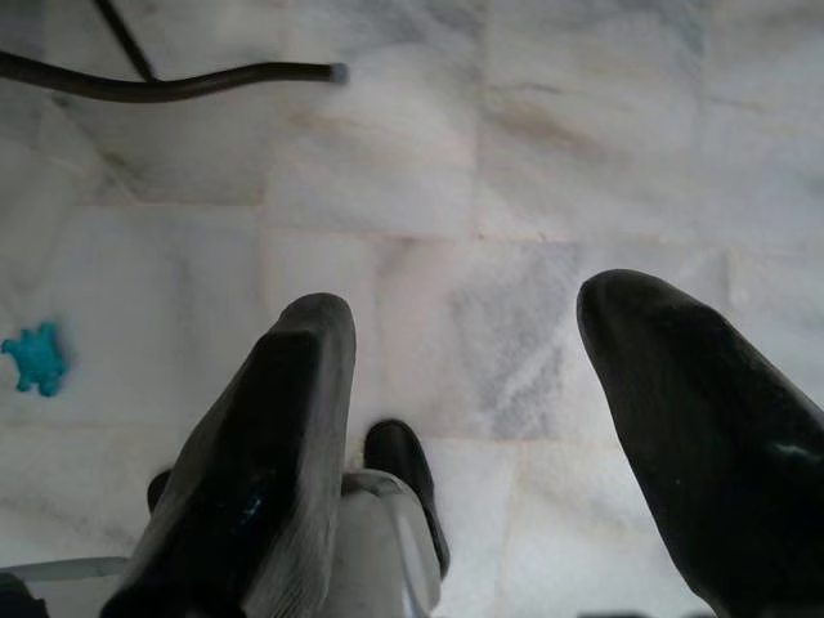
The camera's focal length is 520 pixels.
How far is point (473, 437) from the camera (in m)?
0.638
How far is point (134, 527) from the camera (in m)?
0.644
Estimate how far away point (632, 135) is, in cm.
67.3
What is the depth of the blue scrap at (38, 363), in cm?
67.2
